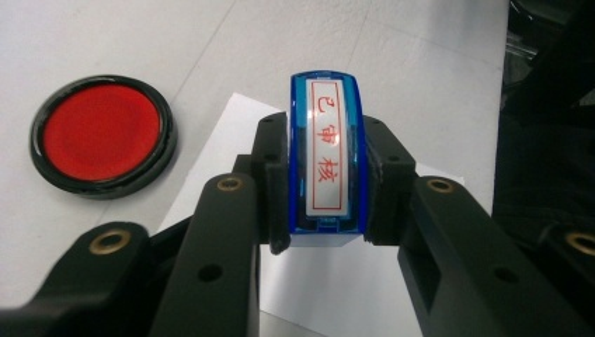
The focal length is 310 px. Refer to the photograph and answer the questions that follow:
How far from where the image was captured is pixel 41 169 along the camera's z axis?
146 mm

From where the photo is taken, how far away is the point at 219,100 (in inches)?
7.28

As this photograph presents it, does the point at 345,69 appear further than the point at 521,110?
No

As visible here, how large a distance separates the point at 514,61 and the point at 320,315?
111.5cm

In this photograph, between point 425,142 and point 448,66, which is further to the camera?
point 448,66

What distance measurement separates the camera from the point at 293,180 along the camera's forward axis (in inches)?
3.62

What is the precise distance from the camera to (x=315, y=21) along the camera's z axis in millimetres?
217

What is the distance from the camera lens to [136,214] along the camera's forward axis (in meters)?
0.155

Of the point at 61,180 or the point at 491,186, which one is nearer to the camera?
the point at 61,180

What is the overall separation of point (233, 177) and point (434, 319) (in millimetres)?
58

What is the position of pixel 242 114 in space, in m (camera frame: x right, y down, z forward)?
(-0.033, -0.032, 0.182)

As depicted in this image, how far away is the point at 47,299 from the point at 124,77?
152 millimetres

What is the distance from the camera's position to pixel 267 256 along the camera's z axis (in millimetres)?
154

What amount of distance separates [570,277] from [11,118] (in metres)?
0.241

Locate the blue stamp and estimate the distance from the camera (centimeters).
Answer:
[323,162], 9.1 centimeters

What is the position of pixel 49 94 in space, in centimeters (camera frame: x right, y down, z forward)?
(-14.3, -4.3, 17.4)

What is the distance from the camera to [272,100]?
0.189 metres

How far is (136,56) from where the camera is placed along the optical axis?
190 millimetres
